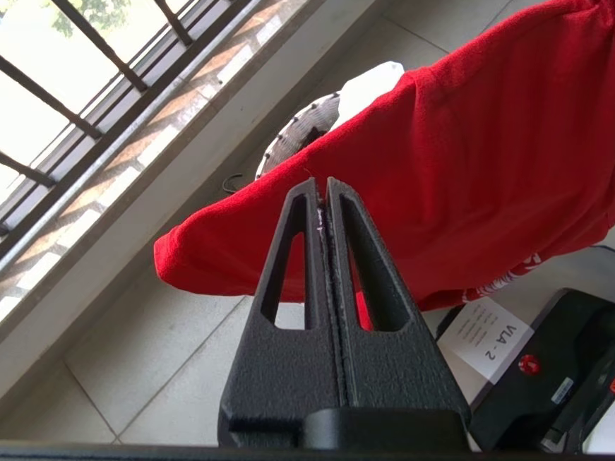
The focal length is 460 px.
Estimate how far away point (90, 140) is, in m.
0.907
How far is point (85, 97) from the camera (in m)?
0.895
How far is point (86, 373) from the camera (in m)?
1.135
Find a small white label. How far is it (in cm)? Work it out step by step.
Location: (485, 336)
Edge pixels: (466, 362), (505, 309)
Size in pixels = √((505 - 466)² + (362 - 309)²) = 66 px
Actual size ≈ 10.2 cm
Depth = focal length × actual size / size in pixels = 460 × 10.2 / 66 = 71.1 cm
